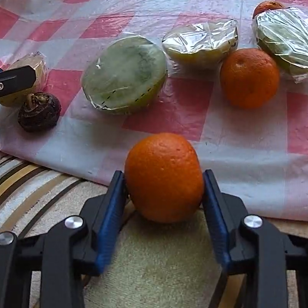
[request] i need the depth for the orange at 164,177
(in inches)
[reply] It's roughly 4 in from the lens.
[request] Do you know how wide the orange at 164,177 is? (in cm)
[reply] Maybe 3 cm.
